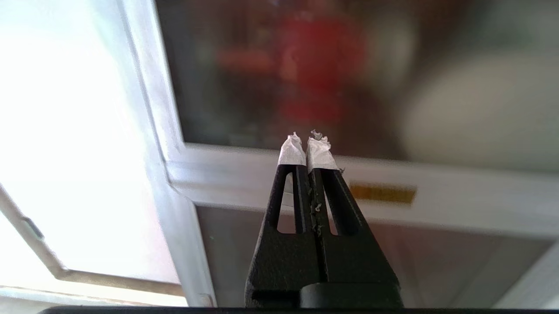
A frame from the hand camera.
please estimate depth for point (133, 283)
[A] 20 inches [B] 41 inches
B
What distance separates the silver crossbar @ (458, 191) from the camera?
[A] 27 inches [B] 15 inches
B
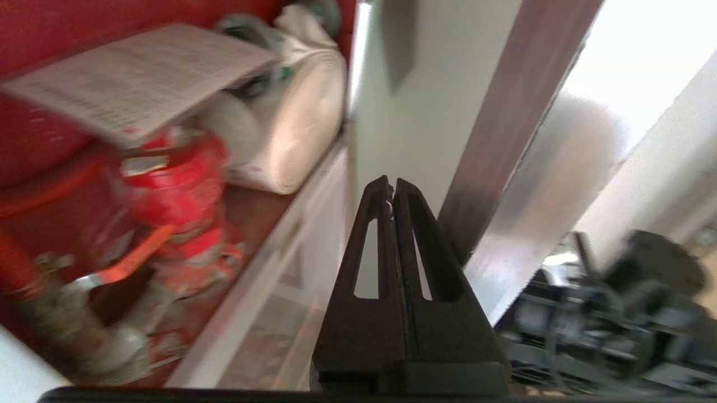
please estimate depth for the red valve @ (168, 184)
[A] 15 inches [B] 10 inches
A
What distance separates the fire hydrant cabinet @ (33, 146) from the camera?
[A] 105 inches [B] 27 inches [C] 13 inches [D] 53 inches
C
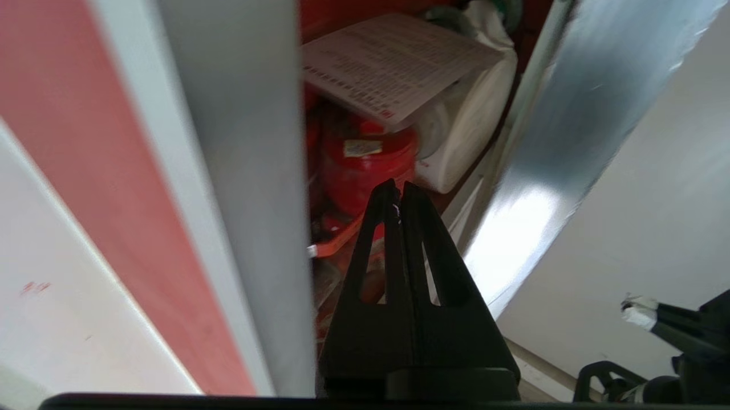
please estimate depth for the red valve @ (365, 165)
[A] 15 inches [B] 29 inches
A
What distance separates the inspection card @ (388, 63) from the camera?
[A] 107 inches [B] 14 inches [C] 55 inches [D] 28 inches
B
